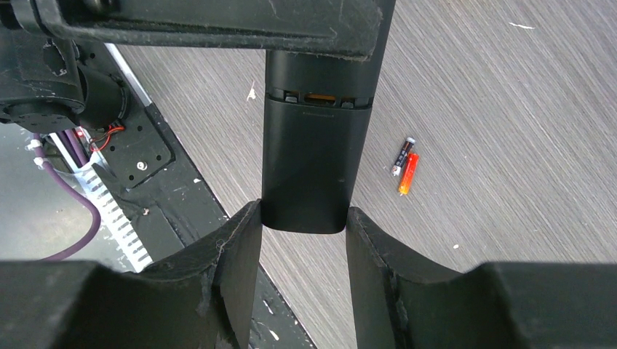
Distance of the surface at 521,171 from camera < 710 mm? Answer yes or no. Yes
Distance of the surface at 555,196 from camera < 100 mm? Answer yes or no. No
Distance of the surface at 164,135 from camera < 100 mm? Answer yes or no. No
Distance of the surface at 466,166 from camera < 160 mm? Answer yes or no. No
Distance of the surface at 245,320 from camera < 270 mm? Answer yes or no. Yes
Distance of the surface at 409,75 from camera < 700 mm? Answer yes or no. Yes
